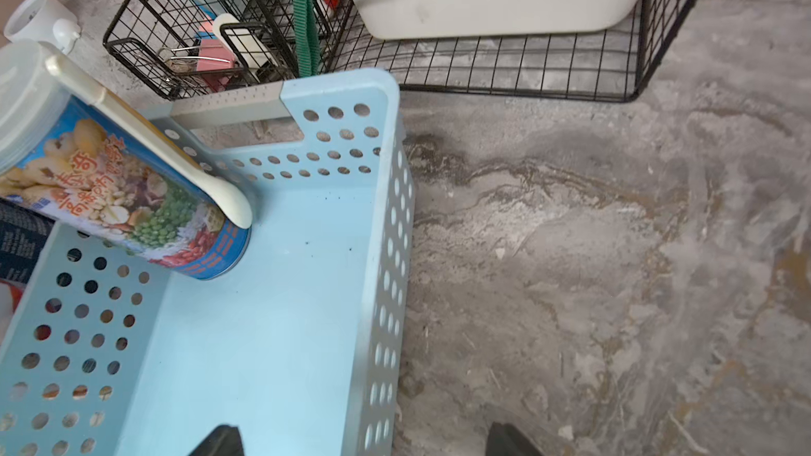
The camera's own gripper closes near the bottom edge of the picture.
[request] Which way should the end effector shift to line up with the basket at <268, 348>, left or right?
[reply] left
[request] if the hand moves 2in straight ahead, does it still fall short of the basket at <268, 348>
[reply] yes
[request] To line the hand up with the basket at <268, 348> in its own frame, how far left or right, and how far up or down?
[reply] left 2.7in, then down 2.9in
